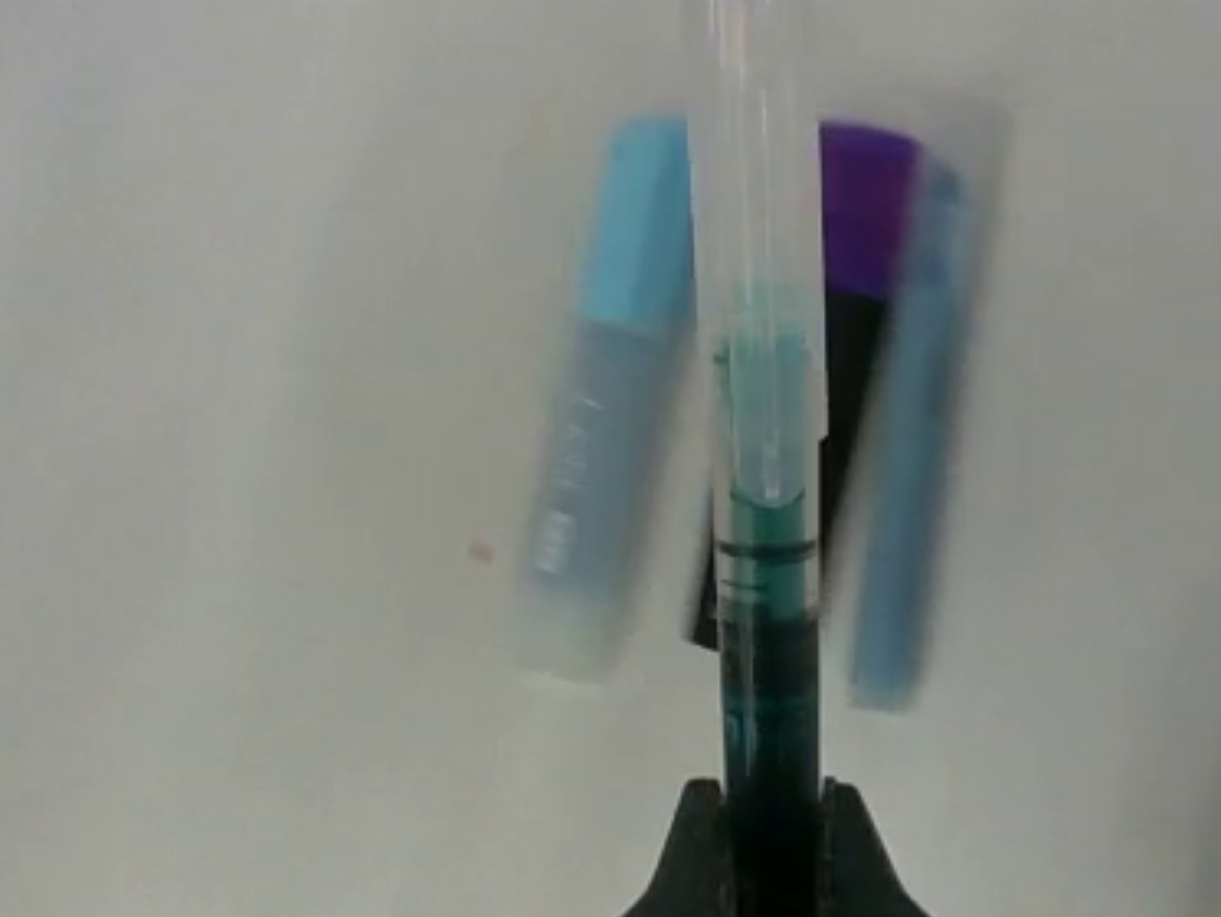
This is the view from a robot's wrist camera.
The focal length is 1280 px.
1. Before I do anything, I need to know how wide the slim bluish cap at column 633, row 286 is. Answer in mm. Answer in JSON.
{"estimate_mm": 20}
2. The length of the slim bluish cap at column 633, row 286 is what in mm? Answer in JSON.
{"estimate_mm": 43}
3. What is the distance between the camera and the light blue marker at column 918, row 378 in mm? Answer in JSON.
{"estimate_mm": 245}
4. Depth reading at the slim bluish cap at column 633, row 286 in mm? Answer in JSON.
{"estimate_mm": 258}
